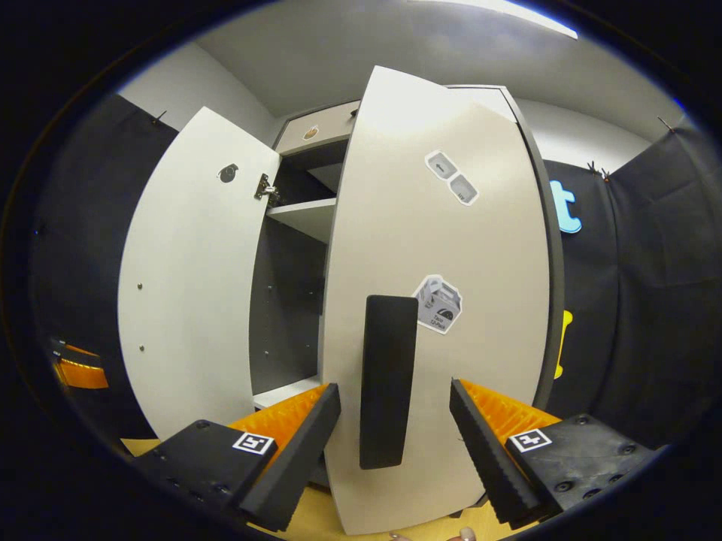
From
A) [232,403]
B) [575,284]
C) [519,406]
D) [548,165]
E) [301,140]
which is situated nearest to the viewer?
[519,406]

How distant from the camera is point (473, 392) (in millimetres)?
112

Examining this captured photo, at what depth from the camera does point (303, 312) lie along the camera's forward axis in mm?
587

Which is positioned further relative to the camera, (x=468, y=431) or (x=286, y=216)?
(x=286, y=216)

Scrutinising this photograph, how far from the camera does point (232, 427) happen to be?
77 millimetres

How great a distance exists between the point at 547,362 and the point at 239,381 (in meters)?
0.50

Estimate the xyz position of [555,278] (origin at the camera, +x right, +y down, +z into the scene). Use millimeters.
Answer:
(216, 9, 205)

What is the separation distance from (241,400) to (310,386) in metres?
0.20

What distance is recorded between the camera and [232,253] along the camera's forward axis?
388 mm

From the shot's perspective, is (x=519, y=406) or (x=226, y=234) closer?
(x=519, y=406)

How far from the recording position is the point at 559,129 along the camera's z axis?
0.92 m

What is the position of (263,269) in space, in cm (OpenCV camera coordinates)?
(-20.1, -0.4, 46.6)

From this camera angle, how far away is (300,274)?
57.8 centimetres

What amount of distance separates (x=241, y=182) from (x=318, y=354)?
0.53 m

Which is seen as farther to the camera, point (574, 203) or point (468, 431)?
point (574, 203)

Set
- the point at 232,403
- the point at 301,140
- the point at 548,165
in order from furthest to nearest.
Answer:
the point at 548,165 → the point at 301,140 → the point at 232,403

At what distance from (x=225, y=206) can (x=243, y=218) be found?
4.8 cm

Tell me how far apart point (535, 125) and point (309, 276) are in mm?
1705

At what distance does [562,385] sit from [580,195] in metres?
0.96

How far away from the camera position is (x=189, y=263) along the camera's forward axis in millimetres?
307

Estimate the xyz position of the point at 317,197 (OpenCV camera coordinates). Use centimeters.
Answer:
(-12.1, -22.4, 61.7)

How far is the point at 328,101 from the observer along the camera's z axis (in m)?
1.64

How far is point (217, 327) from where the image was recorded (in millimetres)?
353
